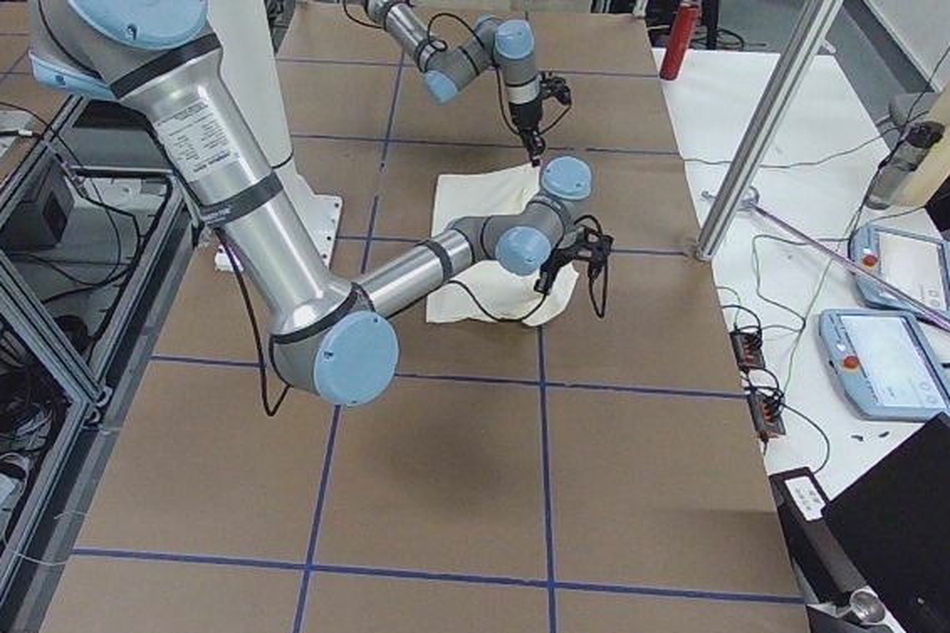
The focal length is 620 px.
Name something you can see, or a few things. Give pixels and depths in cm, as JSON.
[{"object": "black monitor", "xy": [895, 539], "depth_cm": 88.2}, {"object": "aluminium frame rack", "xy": [51, 257], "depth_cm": 245.3}, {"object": "red cylinder bottle", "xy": [685, 26], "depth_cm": 196.3}, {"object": "grey aluminium frame post", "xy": [759, 145], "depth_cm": 118.6}, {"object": "black box under rack", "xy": [37, 222], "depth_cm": 240.7}, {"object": "reacher grabber stick", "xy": [752, 202], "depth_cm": 168.7}]
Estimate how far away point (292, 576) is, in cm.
101.1
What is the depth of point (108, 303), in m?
2.312
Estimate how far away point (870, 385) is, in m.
1.314
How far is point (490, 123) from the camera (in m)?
1.754
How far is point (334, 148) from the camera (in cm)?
168.2
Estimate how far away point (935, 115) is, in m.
1.562
